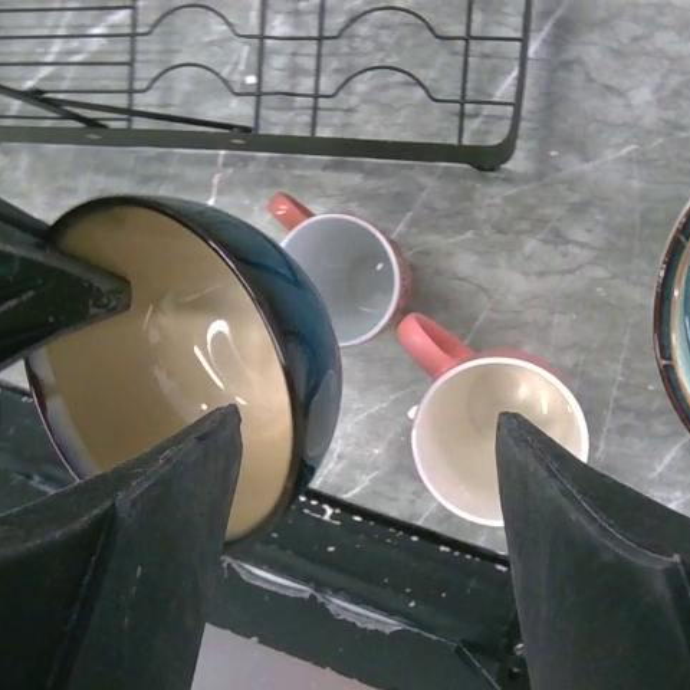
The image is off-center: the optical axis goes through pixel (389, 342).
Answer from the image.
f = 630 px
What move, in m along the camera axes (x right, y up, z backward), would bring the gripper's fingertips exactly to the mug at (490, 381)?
(0.059, -0.002, -0.178)
